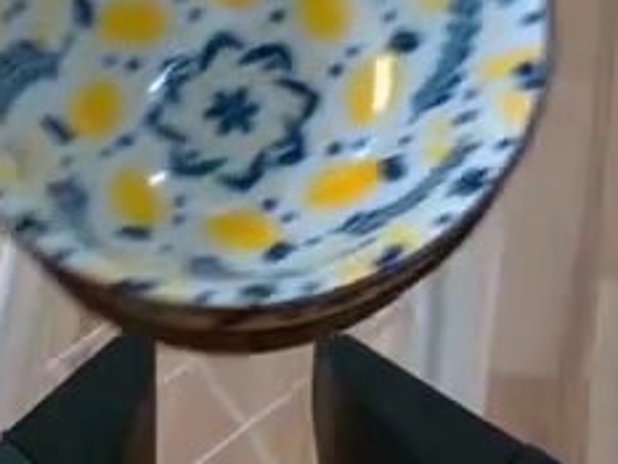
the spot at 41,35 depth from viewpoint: 183 millimetres.
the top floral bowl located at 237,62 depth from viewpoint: 204 millimetres.
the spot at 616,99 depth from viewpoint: 449 millimetres.
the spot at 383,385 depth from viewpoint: 91 millimetres.
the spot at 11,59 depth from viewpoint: 177 millimetres.
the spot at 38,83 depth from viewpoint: 182 millimetres.
